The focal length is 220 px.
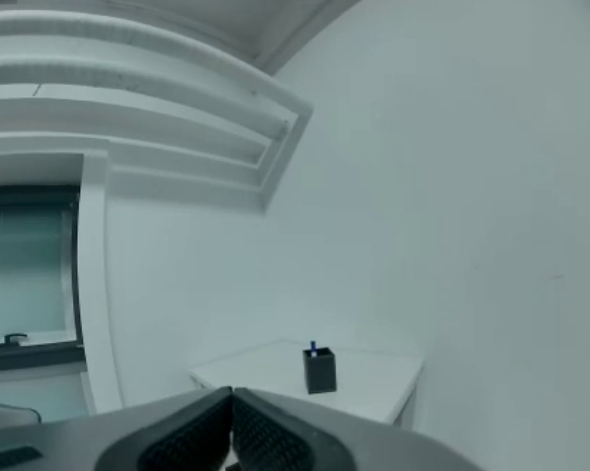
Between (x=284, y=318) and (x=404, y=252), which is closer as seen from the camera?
(x=404, y=252)

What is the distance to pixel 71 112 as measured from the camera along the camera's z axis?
25.76 inches

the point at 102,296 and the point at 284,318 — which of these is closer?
the point at 102,296

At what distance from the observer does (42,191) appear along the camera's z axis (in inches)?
25.58

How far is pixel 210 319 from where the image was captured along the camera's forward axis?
3.150 feet

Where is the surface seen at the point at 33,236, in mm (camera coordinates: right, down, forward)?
(-1298, -78, 613)

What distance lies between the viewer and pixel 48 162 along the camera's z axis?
598mm

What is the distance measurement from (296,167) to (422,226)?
740mm

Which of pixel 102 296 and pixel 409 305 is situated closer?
pixel 102 296

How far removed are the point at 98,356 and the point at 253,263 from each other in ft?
3.081

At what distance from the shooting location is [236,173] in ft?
4.517

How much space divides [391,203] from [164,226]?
1021mm

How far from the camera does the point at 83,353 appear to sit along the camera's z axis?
24.75 inches

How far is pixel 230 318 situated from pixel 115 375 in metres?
0.627

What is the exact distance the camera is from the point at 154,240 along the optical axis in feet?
2.845

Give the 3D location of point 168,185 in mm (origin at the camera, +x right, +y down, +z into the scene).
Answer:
(-632, -282, 1002)

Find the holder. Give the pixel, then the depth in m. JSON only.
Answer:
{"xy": [319, 374], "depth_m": 0.579}

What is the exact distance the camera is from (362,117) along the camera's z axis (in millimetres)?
1029
